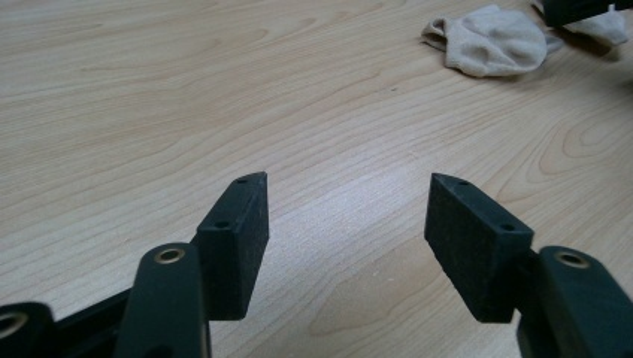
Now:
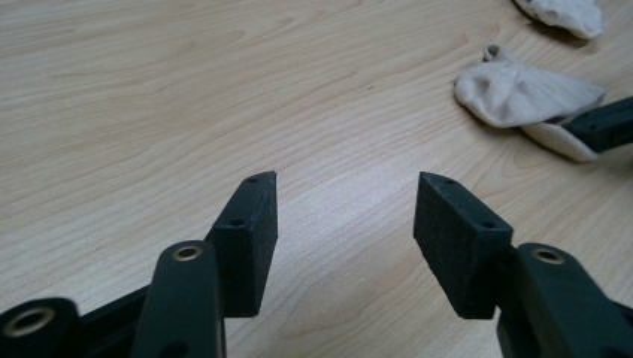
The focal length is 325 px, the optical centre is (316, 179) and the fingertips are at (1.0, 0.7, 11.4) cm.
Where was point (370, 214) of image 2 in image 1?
[397, 214]
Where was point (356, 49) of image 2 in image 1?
[378, 51]
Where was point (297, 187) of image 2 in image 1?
[324, 186]
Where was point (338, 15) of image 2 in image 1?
[360, 17]
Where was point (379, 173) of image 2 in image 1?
[405, 175]
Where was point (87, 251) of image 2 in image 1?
[118, 242]
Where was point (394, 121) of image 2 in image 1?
[419, 123]
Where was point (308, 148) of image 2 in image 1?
[333, 147]
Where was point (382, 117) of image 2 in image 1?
[407, 118]
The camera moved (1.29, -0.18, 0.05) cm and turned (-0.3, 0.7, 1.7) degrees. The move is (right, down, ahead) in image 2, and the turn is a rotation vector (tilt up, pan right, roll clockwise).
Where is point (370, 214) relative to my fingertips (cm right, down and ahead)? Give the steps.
In image 1: (397, 214)
Lens distortion: small
Corrected for the turn = (397, 214) rotated by (0.3, -0.7, -1.7) degrees = (394, 210)
Parallax in x = 394 − 370 = 24 px
Pixels from centre = 394 − 316 = 78 px
Depth = (focal length × move right − pixels from centre × move ahead) / parallax = (325 × 1.29 − 78 × 0.05) / 24 = (419.25 − 3.9) / 24 = 415.35 / 24 = 17.3 cm
Right of the camera = (x − centre x) × depth / focal length = (370 − 316) × 17.3 / 325 = 2.9 cm
Down from the camera = (y − centre y) × depth / focal length = (214 − 179) × 17.3 / 325 = 1.9 cm
Offset = (right, down, depth) − fingertips = (2.9, 1.9, 17.3) − (1.0, 0.7, 11.4) = (1.9, 1.2, 5.9) cm
Between the fingers? no
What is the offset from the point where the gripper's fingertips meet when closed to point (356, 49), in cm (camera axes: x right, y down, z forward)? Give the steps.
In image 1: (378, 51)
Lens distortion: small, but the point shifts too little to triangulate reliably
Depth by eye ≈ 27.3 cm
Right of the camera = (x − centre x) × depth / focal length = (356 − 316) × 27.3 / 325 = 3.4 cm
Down from the camera = (y − centre y) × depth / focal length = (49 − 179) × 27.3 / 325 = -10.9 cm
Offset = (right, down, depth) − fingertips = (3.4, -10.9, 27.3) − (1.0, 0.7, 11.4) = (2.4, -11.6, 15.9) cm
Between the fingers? no
